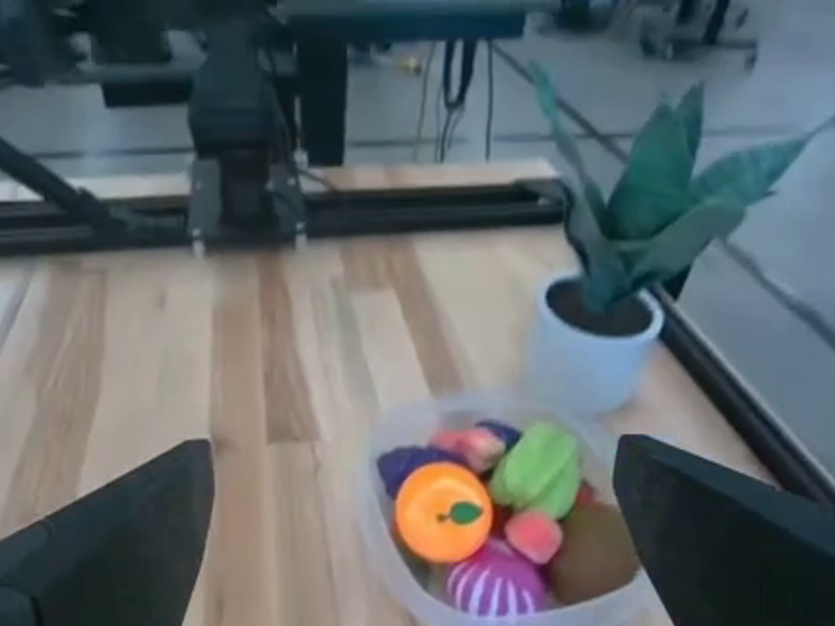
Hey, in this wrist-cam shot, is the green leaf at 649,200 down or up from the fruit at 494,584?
Up.

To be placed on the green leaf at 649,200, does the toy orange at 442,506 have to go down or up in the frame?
Up.

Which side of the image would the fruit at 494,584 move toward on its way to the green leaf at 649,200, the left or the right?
Right.

